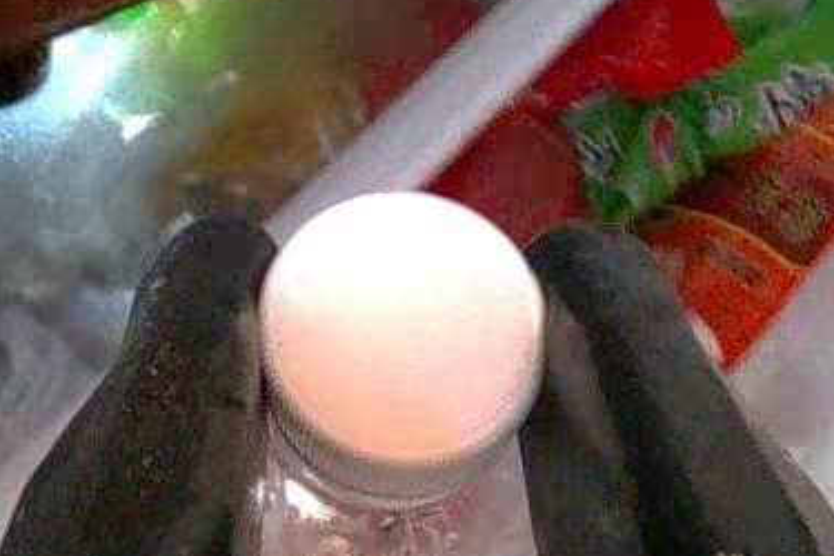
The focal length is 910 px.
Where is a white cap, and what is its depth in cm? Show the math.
Pixel: (399, 305)
Edges: (402, 194), (402, 497)
Span in pixels = 497 - 194 = 303 px
True span ≈ 2.9 cm
Distance from the camera = focal length * true span / span in pixels = 910 * 2.9 / 303 = 8.7 cm
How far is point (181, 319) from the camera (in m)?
0.08
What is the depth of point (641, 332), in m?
0.08
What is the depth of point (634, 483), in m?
0.07
